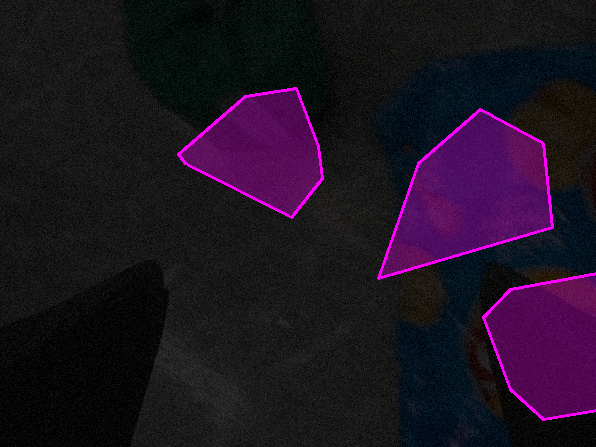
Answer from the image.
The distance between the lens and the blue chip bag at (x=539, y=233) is 339 millimeters.
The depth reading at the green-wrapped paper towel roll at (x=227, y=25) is 312 millimeters.
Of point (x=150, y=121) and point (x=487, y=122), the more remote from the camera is point (x=150, y=121).
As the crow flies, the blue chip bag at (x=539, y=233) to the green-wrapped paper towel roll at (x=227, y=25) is 217 millimeters.
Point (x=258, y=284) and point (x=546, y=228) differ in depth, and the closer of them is point (x=546, y=228).
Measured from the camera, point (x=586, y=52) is 376 millimeters away.
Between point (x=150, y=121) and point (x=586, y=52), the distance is 315 millimeters.
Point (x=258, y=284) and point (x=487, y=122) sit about 186 millimeters from each other.
